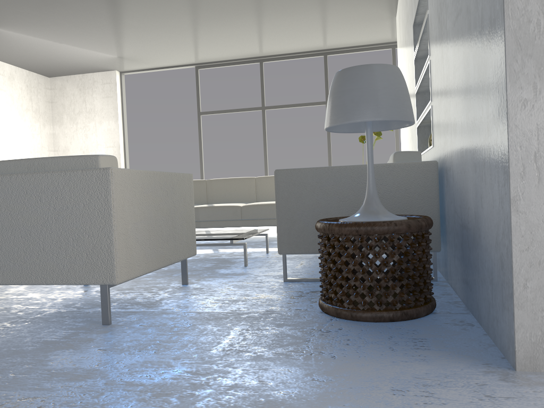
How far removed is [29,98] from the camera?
283 inches

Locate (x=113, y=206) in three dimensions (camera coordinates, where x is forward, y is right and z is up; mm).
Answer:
(1746, -586, -9)

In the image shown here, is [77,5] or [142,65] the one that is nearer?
[77,5]

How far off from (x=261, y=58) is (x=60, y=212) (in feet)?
18.7

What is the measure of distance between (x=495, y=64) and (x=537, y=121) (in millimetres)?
203

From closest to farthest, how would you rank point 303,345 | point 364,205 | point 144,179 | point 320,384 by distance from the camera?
point 320,384 → point 303,345 → point 364,205 → point 144,179

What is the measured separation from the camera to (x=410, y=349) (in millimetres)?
1368

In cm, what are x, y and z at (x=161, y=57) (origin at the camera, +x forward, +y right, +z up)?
(680, -159, 212)

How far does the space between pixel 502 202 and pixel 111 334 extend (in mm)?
1323

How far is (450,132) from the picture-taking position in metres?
2.01

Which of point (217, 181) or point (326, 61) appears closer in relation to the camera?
point (217, 181)

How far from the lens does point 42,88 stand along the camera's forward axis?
24.6 ft

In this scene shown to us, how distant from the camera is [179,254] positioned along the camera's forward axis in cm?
230

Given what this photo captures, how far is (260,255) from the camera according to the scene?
3593mm

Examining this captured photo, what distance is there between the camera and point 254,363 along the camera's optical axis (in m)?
1.31

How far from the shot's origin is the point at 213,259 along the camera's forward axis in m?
3.47

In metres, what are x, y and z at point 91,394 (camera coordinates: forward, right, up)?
(1.15, -0.44, -0.47)

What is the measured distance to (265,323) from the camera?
1.70 meters

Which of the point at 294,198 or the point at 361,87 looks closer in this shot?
the point at 361,87

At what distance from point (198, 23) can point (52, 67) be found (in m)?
2.88

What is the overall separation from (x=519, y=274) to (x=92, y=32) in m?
5.74

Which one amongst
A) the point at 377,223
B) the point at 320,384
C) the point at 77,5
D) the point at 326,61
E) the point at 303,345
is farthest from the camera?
the point at 326,61

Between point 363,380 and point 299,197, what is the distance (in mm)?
1317
